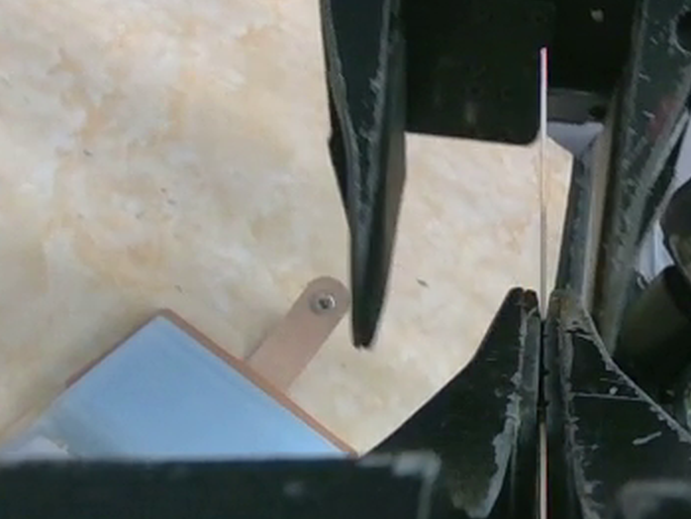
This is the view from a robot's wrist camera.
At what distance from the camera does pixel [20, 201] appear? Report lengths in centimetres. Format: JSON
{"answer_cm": 39.6}
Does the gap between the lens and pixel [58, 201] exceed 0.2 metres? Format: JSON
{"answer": true}
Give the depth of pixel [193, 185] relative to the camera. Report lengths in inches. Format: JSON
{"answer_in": 17.9}
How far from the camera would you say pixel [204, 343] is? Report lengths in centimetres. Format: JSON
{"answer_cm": 37.9}
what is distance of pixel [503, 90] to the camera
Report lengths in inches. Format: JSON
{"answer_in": 9.0}
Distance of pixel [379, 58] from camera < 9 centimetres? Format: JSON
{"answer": false}
